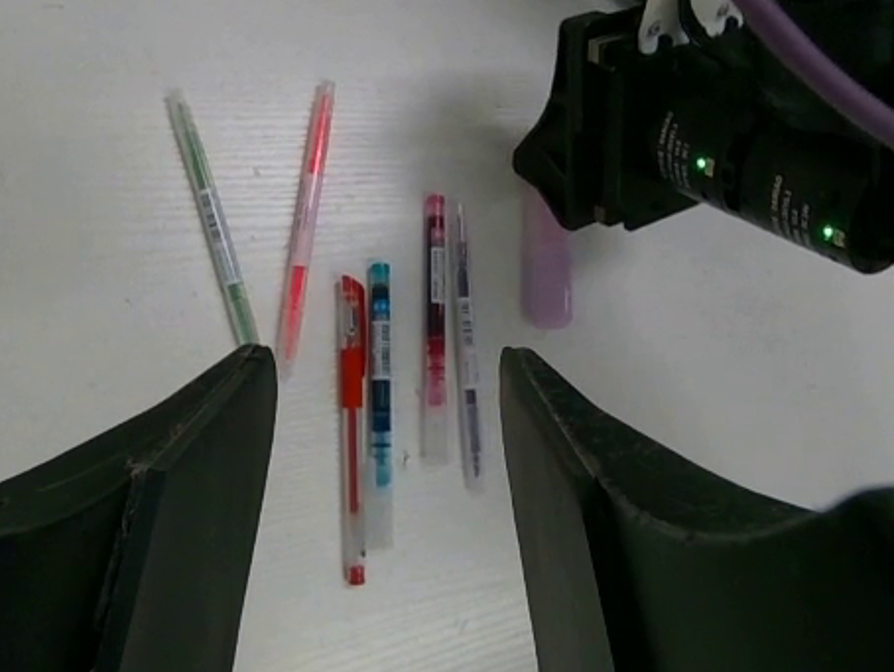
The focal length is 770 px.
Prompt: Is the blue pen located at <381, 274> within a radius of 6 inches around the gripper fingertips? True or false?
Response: false

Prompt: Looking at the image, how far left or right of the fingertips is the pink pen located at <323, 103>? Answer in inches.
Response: 1.6 left

